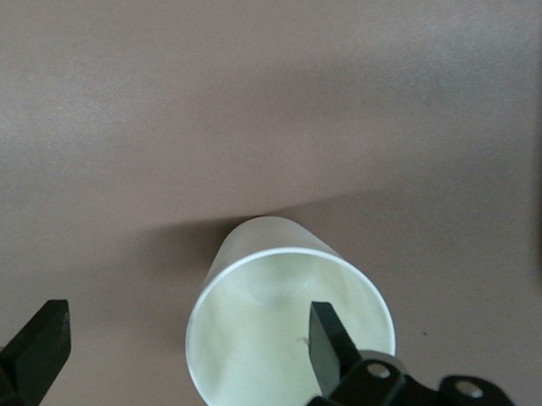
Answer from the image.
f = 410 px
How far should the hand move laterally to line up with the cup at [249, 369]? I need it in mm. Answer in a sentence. The TCP must translate sideways to align with the cup at [249, 369], by 26 millimeters to the right.
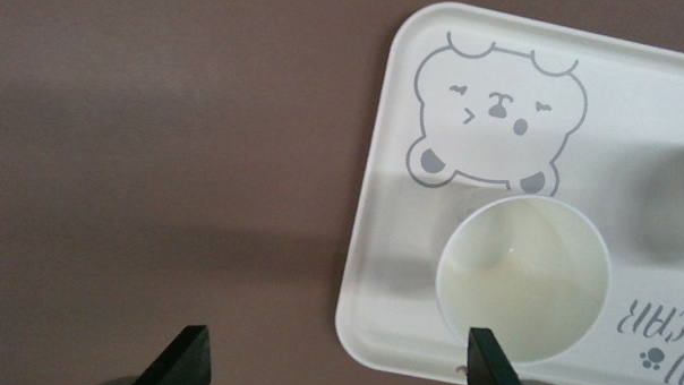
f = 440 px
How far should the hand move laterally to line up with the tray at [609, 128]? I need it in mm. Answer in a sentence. The TCP must translate sideways to align with the tray at [609, 128], by 156 millimeters to the right.
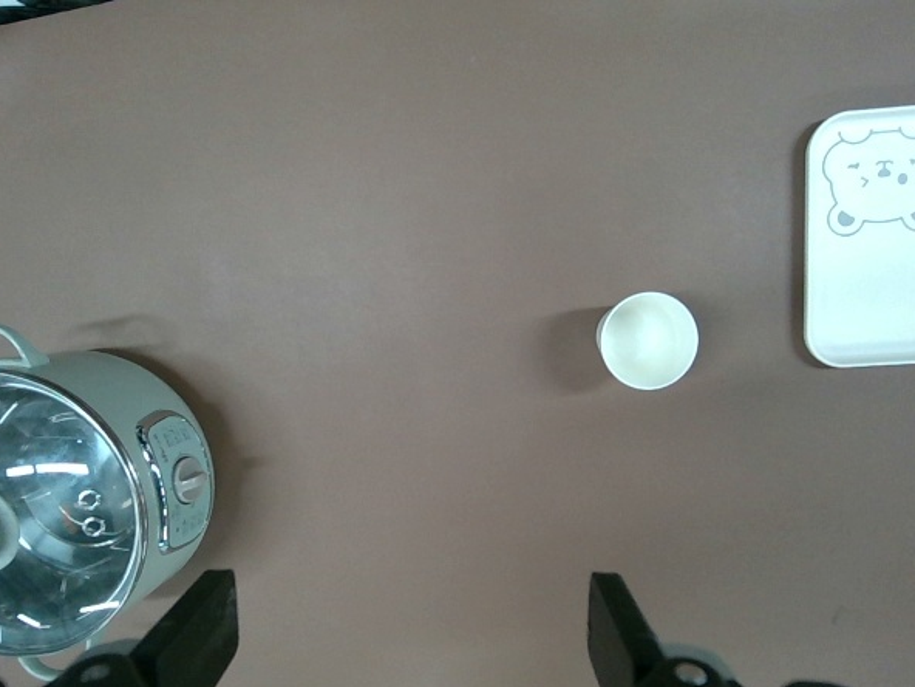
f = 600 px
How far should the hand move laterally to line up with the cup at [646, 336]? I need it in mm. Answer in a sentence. The TCP must translate sideways to align with the cup at [646, 336], by 192 millimeters to the right.
